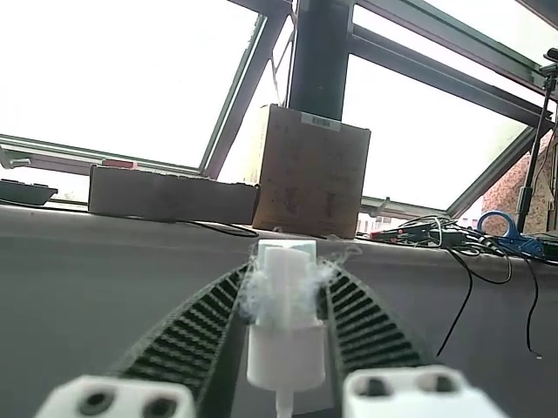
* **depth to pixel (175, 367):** 8.7 centimetres.
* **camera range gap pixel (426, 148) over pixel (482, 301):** 62.8 centimetres.
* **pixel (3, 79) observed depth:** 77.6 centimetres.
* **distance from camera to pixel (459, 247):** 84.2 centimetres.
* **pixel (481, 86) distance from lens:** 126.7 centimetres.
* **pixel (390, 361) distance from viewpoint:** 8.8 centimetres.
